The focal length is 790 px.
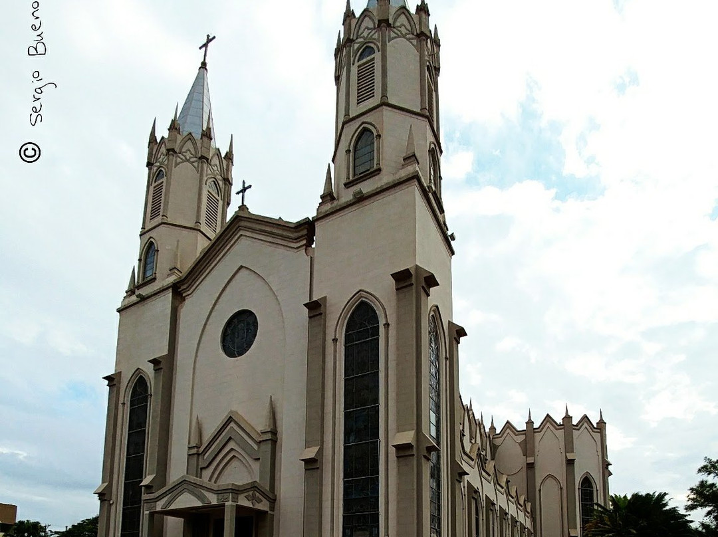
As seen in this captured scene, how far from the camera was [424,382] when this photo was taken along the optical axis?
20.8m

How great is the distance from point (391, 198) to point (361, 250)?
68.2 inches

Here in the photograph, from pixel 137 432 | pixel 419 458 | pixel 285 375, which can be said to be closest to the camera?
pixel 419 458

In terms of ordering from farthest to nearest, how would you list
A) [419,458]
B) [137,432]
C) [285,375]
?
[137,432] > [285,375] > [419,458]

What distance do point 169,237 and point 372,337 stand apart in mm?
12251

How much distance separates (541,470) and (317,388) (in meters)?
26.3

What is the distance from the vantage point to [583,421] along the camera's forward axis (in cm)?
4428

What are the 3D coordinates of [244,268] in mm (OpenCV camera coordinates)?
(-3836, 11, 26594)

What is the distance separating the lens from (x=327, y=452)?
835 inches

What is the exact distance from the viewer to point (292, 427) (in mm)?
22766

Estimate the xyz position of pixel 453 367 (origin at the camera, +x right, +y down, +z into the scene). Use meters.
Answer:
(2.81, 2.97, 23.59)

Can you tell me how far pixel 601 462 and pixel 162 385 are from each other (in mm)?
27021

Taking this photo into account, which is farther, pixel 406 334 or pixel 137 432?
pixel 137 432

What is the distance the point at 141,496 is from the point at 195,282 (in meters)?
7.43

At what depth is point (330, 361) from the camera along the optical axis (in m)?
22.2

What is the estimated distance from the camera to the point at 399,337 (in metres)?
20.9

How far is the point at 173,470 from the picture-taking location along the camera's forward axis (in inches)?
1016

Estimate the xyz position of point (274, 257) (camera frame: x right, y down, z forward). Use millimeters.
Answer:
(-2753, -356, 25672)

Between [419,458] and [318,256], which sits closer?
[419,458]

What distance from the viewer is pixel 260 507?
2164 centimetres

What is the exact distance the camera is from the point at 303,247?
24.9 m

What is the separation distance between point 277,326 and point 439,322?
511cm
